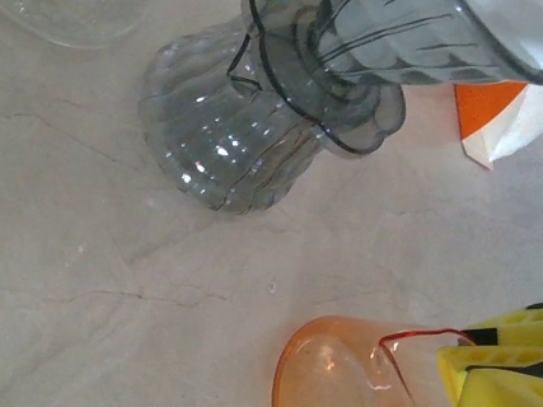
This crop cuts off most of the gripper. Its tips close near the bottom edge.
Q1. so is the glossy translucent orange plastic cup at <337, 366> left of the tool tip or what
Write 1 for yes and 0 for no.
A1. 0

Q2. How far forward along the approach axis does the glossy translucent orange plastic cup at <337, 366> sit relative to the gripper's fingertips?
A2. 163 mm

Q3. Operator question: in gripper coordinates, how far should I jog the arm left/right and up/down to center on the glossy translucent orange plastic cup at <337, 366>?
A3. right 81 mm, down 148 mm

